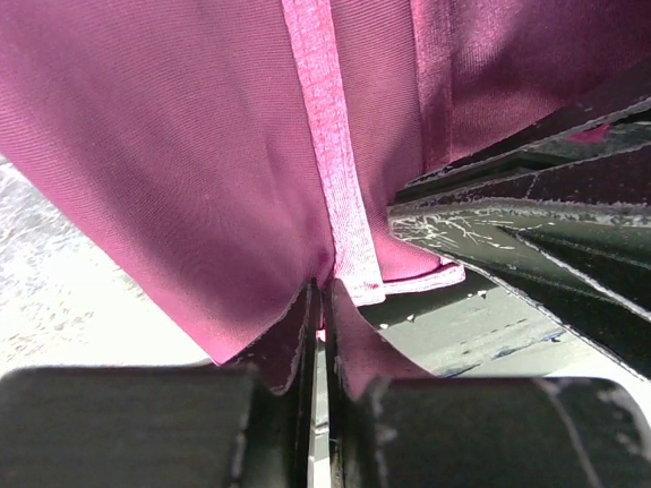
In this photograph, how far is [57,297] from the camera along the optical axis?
0.130 meters

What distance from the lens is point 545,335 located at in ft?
0.766

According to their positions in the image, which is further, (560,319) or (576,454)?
(560,319)

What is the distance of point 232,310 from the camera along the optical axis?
0.447ft

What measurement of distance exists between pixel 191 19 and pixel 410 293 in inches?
5.04

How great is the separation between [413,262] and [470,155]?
0.053 m

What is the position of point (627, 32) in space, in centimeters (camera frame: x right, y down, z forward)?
(7.4, -5.2, 10.7)

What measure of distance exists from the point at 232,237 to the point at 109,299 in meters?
0.047

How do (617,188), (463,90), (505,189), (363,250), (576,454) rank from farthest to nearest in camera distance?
(363,250)
(463,90)
(505,189)
(617,188)
(576,454)

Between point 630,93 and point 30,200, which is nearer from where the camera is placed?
point 630,93

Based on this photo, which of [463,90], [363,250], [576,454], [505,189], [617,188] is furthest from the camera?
[363,250]

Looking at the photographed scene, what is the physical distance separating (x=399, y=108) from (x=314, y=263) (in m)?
0.055

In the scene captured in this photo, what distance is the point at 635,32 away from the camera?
0.107 meters

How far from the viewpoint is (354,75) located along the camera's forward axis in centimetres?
10.2

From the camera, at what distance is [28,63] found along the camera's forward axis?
7.8cm

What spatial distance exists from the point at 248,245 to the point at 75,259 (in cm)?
4.8

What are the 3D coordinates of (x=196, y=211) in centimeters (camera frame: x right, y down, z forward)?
(-3.3, -0.8, 11.3)

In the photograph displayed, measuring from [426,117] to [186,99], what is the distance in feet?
0.197

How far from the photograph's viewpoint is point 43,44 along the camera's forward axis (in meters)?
0.078

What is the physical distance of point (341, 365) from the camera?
8.2cm

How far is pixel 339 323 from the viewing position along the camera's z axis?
4.17 inches

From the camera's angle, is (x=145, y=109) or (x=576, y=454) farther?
(x=145, y=109)

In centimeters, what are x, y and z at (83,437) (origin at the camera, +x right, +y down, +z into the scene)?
(-1.7, 1.4, 3.2)
